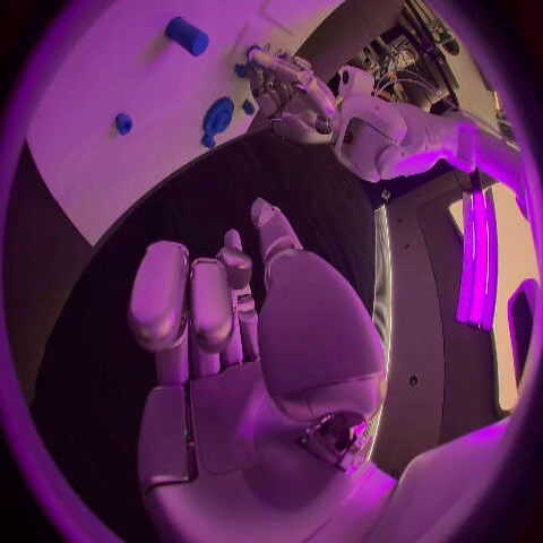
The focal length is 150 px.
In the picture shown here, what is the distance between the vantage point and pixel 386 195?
2.042 metres

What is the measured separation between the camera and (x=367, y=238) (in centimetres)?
158.0

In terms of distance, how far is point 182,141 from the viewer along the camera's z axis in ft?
0.595

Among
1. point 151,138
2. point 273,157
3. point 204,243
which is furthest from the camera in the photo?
point 273,157

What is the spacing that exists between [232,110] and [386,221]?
106.09 inches

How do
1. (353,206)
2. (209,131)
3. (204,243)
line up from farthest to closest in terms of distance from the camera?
(353,206) > (204,243) > (209,131)

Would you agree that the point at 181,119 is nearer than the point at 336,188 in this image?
Yes

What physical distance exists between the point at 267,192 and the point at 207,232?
396mm

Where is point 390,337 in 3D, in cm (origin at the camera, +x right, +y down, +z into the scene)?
(132.5, 57.2, 126.3)

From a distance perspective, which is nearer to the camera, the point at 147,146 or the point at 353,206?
the point at 147,146

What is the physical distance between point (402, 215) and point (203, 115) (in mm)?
2747

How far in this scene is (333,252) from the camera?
1.069 metres

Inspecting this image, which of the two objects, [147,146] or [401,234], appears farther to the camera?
[401,234]

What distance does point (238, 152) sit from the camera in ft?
2.420

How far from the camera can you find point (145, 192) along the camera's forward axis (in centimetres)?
18.5

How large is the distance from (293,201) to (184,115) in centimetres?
83.8

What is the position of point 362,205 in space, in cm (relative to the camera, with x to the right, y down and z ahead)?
(126.5, -70.4, 173.0)

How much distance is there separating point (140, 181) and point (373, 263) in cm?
203.6

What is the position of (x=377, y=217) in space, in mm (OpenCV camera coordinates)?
(1757, -687, 2015)

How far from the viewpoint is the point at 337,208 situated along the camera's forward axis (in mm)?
1255

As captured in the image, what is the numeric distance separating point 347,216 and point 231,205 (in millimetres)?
1198

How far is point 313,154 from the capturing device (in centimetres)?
122.6

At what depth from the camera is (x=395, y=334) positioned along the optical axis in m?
1.238
